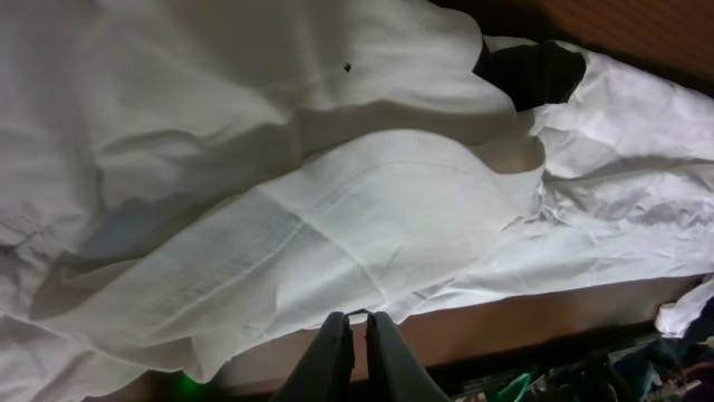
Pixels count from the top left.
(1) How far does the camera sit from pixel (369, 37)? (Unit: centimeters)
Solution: 11.1 centimeters
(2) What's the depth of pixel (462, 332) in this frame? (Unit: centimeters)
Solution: 33.0 centimeters
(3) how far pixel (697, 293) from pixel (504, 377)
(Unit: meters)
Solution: 0.315 meters
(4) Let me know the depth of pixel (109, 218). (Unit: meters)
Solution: 0.115 meters
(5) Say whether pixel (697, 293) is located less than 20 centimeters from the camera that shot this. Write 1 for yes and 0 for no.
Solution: 0
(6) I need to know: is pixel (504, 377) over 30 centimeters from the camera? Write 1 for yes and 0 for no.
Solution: 1
